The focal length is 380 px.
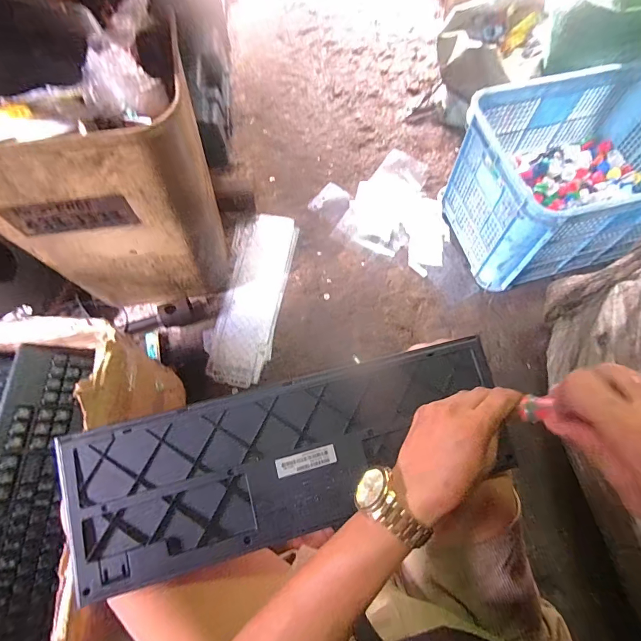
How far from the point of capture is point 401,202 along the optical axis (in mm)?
1084

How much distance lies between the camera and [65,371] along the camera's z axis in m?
0.577

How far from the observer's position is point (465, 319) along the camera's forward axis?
93.5cm

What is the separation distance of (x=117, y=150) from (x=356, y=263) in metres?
0.614

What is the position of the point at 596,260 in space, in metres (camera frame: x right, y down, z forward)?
(0.693, -0.151, 0.920)

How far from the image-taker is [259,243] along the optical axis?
101.8 centimetres

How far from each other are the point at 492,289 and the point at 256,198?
0.677 metres

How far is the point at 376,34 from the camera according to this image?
52.80 inches

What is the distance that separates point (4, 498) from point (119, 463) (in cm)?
23.9

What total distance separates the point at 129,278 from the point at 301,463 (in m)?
0.600

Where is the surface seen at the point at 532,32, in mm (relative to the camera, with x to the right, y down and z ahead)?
(634, -859, 1123)

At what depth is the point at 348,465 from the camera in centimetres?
38.1

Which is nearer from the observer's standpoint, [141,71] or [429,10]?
[141,71]

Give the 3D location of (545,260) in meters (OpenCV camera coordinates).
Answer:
(0.526, -0.139, 0.862)

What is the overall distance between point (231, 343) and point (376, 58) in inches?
44.03

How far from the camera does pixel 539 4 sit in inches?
42.50

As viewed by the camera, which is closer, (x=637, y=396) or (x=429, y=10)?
(x=637, y=396)

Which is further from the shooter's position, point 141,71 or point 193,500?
point 141,71

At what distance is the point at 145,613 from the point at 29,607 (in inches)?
7.65

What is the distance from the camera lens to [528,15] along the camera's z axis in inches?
43.73

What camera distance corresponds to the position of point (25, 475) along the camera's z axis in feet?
1.651

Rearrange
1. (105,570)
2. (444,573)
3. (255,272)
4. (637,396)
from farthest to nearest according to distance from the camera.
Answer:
(255,272) > (444,573) > (105,570) > (637,396)

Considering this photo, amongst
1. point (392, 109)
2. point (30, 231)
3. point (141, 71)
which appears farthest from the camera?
point (392, 109)
